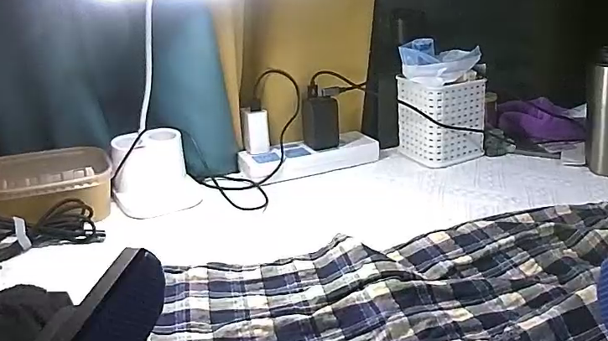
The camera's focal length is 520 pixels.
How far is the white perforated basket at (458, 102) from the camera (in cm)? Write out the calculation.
Actual size ≈ 12.0 cm
Edge pixels: (399, 121), (484, 124)
Apparent size = √((484 - 399)² + (124 - 121)²) = 85 px
Distance from the camera = focal length × actual size / apparent size = 520 × 12.0 / 85 = 73.4 cm
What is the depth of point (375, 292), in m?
0.39
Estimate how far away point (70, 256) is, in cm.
43.1
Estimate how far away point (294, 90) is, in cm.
70.0
